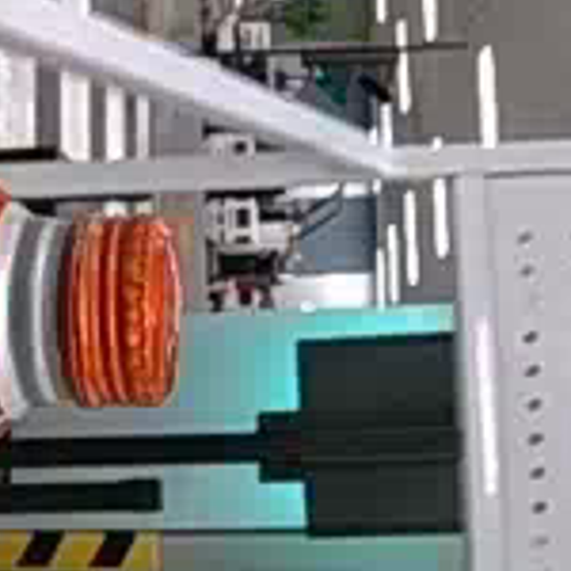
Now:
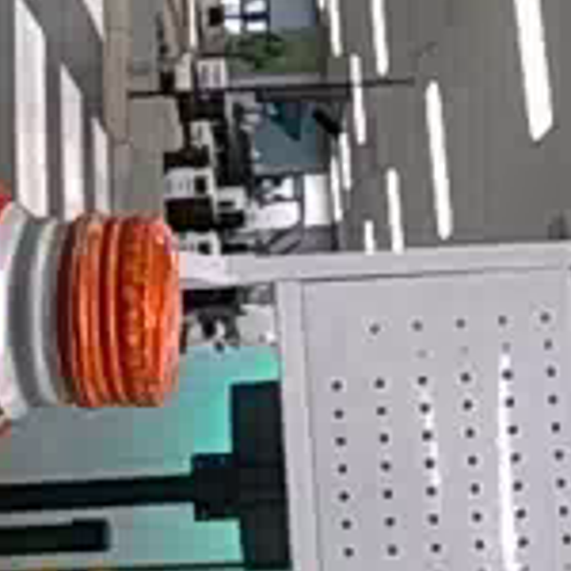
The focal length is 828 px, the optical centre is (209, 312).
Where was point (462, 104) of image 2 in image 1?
[517, 68]
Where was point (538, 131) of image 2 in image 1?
out of view
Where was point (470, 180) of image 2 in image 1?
hidden
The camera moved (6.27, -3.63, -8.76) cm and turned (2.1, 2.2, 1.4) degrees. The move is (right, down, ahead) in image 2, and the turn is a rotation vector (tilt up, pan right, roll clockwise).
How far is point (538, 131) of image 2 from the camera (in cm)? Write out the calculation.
In image 1: out of view, so can't triangulate
Estimated depth: about 429.7 cm
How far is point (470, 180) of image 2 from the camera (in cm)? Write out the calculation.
In image 1: hidden, so can't triangulate
Estimated depth: about 566.7 cm
